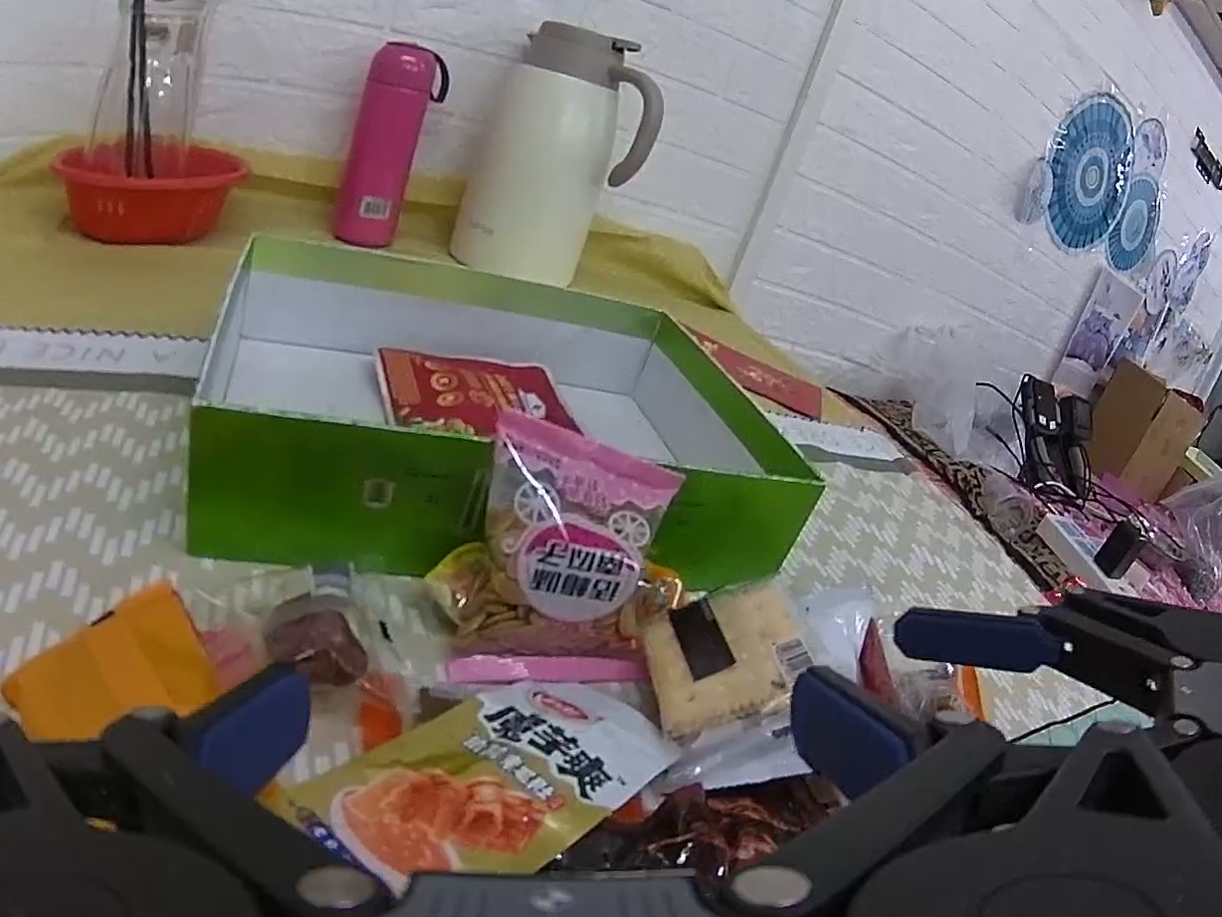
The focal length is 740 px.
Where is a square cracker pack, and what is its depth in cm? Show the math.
Position in the image: (719, 651)
Endpoints: (651, 680), (800, 634)
Size in pixels = √((800 - 651)² + (680 - 634)²) = 156 px
Actual size ≈ 5.8 cm
Depth = focal length · actual size / size in pixels = 740 · 5.8 / 156 = 27.5 cm
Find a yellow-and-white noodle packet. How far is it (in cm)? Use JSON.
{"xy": [496, 786], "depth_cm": 20.6}
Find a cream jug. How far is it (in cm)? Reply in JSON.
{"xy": [545, 158], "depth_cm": 64.5}
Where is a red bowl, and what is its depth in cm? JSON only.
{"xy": [147, 193], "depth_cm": 48.2}
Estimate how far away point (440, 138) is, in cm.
70.8
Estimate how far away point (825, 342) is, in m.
1.036
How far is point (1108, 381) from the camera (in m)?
1.342
